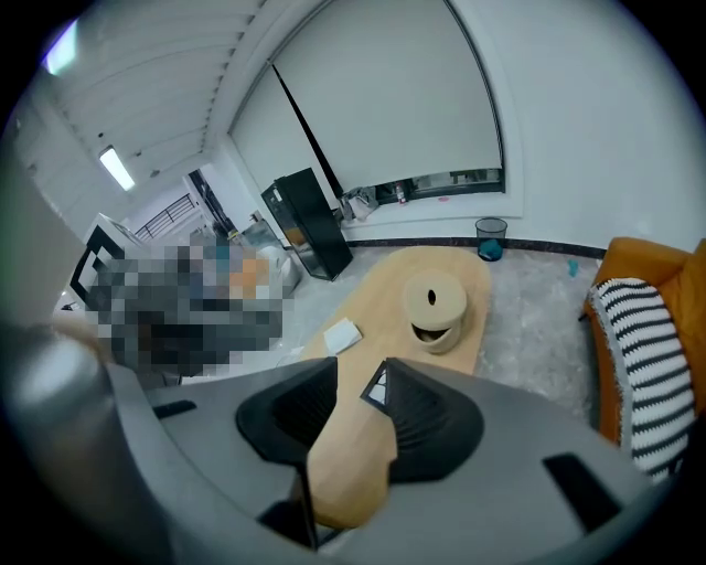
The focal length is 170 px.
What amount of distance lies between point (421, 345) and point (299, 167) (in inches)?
96.52

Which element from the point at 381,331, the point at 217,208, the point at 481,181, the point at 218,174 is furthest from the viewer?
the point at 217,208

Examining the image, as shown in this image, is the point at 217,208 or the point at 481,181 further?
the point at 217,208

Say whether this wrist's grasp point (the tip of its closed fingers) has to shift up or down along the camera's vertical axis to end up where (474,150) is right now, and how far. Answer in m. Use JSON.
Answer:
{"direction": "up", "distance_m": 0.975}

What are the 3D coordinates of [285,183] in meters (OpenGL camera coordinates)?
(-0.574, 0.764, -1.166)

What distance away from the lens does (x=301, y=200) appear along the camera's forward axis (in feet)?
4.259

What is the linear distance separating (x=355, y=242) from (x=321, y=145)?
122.4 cm

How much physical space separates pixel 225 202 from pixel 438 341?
214.36 inches

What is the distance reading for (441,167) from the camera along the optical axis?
1099 mm

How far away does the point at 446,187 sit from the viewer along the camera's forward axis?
53.81 inches

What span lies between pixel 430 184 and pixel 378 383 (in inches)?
71.28

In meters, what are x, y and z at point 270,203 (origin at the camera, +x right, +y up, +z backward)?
(-0.794, 0.696, -1.358)

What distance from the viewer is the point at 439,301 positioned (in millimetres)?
381

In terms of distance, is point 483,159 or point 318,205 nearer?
point 483,159

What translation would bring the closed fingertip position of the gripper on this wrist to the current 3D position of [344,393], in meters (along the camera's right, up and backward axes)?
(-0.024, -0.248, -0.276)

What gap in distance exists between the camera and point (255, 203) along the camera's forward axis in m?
2.817

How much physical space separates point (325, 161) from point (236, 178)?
223.6cm

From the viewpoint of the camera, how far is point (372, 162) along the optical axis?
1.421 m

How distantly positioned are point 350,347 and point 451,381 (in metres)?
0.460

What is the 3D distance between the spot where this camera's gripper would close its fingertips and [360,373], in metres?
0.368

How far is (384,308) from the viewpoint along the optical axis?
55.8cm

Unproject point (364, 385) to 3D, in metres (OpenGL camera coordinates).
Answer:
(0.020, -0.275, -0.381)

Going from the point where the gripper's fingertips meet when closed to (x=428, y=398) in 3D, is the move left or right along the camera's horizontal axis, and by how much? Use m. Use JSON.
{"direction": "right", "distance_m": 0.040}

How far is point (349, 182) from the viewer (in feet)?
5.744

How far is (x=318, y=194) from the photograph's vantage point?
140.6 cm

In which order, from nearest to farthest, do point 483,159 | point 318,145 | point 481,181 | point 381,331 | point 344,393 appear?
point 344,393 → point 381,331 → point 483,159 → point 481,181 → point 318,145

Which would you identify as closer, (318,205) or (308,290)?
(318,205)
